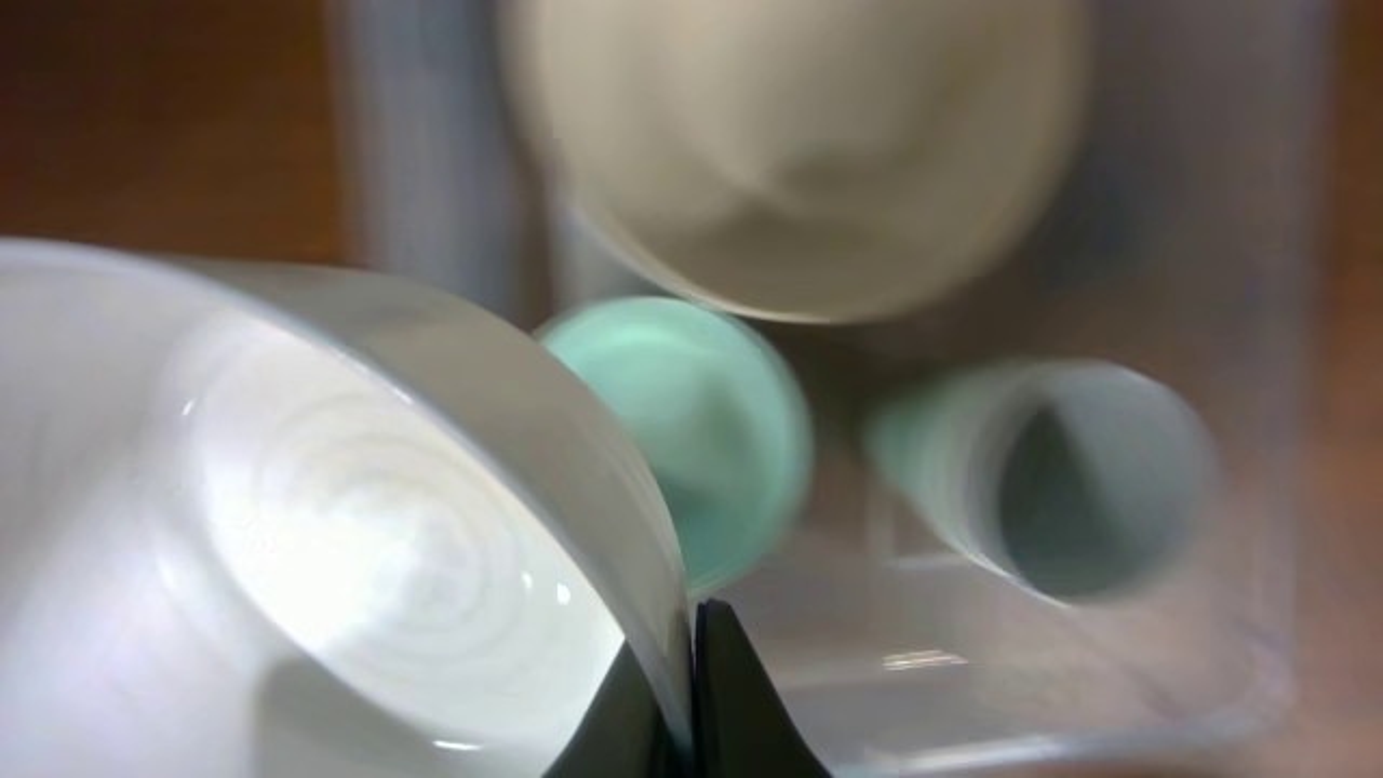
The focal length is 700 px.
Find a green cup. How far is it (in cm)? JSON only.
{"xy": [1044, 457], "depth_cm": 27.7}
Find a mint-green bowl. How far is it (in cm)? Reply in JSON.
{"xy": [683, 370], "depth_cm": 31.2}
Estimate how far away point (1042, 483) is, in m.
0.277
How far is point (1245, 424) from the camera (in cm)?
36.9
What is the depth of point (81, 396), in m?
0.109
